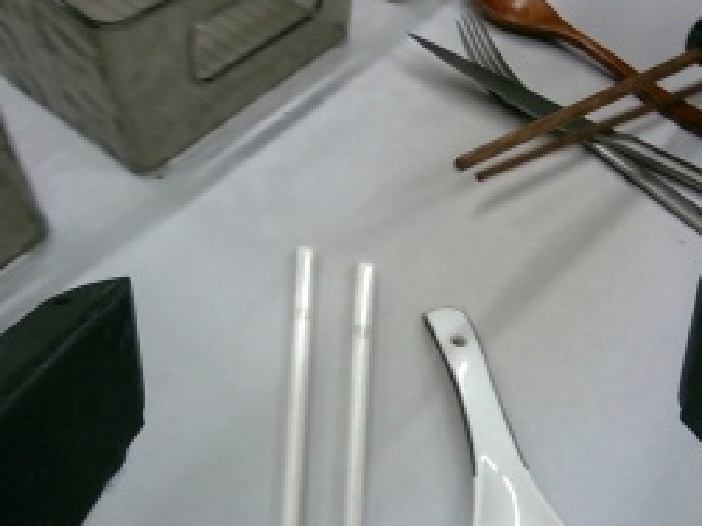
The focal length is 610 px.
Input: What distance separates the spot at (678, 359) from the camera, in cm? Tell me briefly.
Output: Maybe 24.1 centimetres.
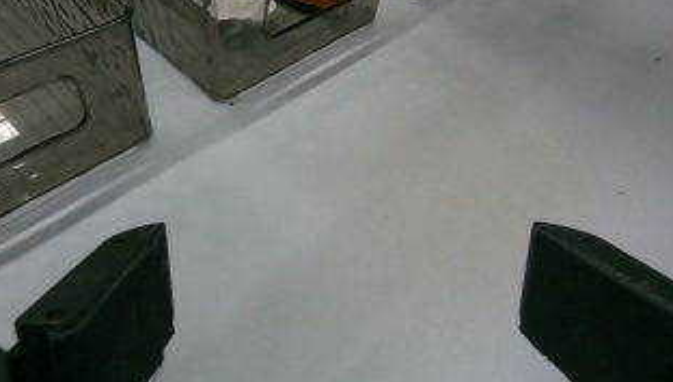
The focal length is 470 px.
Input: What distance separates the spot at (7, 113) from the camera, in cm? Tell me briefly.
Output: Maybe 25.0 centimetres.
